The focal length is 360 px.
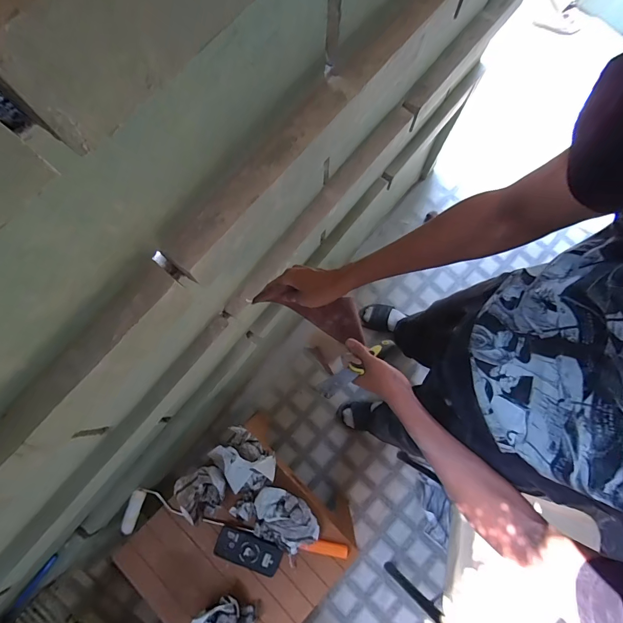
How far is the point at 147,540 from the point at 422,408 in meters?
0.835

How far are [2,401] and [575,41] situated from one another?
294.3cm

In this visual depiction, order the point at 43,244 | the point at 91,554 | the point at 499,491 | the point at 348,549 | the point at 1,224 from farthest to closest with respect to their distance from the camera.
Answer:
the point at 91,554, the point at 348,549, the point at 499,491, the point at 43,244, the point at 1,224

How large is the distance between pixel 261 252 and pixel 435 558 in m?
1.326

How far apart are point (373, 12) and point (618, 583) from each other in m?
0.649

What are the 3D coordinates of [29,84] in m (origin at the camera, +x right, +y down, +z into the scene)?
(-0.138, -0.111, 0.176)

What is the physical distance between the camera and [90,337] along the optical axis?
0.413 meters

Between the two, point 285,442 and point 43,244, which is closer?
point 43,244

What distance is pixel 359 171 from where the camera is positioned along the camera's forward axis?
2.571 ft

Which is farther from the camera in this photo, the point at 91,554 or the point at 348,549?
the point at 91,554

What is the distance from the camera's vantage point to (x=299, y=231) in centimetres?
73.9

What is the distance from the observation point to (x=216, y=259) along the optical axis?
462 millimetres

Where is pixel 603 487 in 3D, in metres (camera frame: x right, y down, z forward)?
(0.216, 0.130, 0.265)

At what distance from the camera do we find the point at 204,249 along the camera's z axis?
0.437 m

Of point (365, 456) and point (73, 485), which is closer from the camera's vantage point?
point (73, 485)

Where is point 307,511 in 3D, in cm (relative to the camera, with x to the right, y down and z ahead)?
(-1.1, 51.1, 91.7)

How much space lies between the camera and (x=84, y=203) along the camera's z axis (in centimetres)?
30.4

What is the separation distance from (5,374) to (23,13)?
0.327 m

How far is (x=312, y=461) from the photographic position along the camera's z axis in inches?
56.53

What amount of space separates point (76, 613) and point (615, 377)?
1.191 m

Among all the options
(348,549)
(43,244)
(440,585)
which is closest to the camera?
(43,244)

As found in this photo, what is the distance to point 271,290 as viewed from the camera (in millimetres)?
600

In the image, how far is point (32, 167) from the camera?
0.204m
